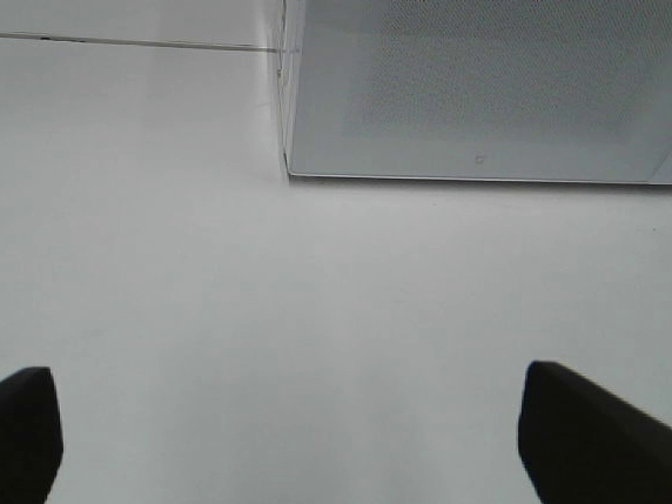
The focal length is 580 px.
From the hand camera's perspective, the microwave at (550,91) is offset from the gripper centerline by 2.9 centimeters up.
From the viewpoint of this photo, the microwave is 47.5 centimeters away.
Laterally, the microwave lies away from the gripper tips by 21.4 centimeters right.
